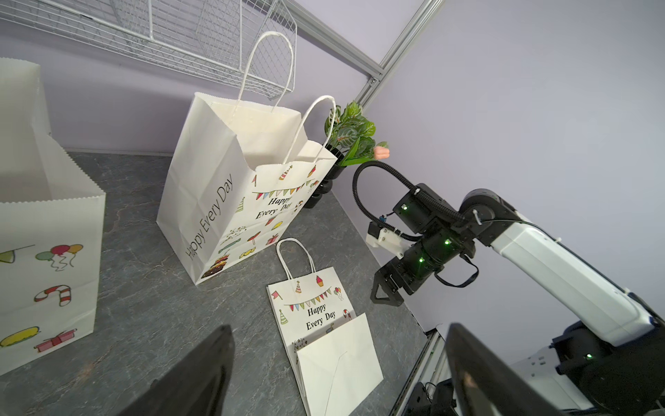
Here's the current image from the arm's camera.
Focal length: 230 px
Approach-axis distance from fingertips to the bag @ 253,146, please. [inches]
15.1 inches
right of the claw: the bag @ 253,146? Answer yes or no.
no
